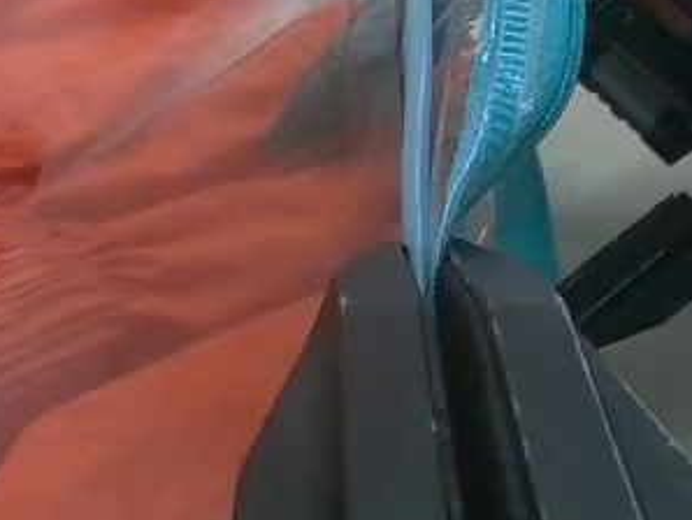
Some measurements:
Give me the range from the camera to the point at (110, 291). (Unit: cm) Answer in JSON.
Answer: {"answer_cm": 13.2}
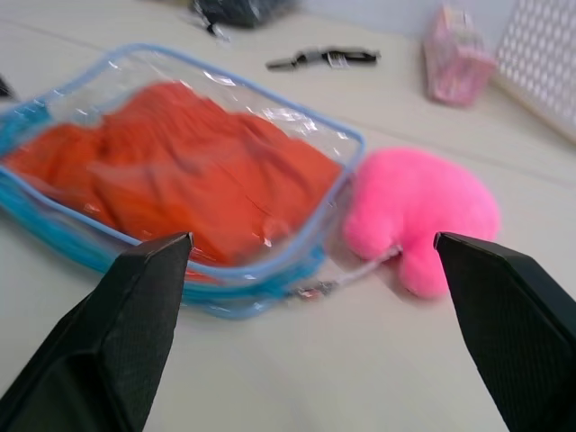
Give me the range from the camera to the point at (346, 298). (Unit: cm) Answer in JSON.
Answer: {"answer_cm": 20.8}
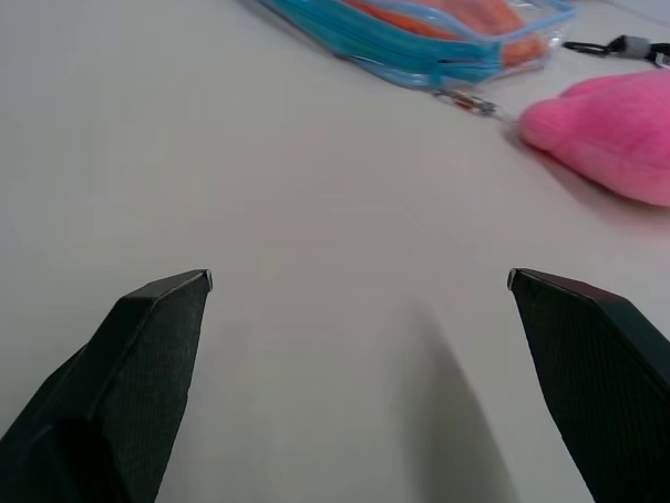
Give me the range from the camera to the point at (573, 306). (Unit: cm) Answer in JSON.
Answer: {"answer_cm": 7.8}
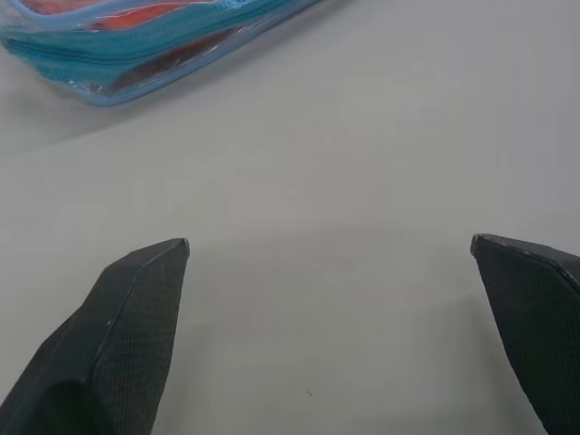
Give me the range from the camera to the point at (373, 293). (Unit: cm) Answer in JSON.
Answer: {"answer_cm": 11.1}
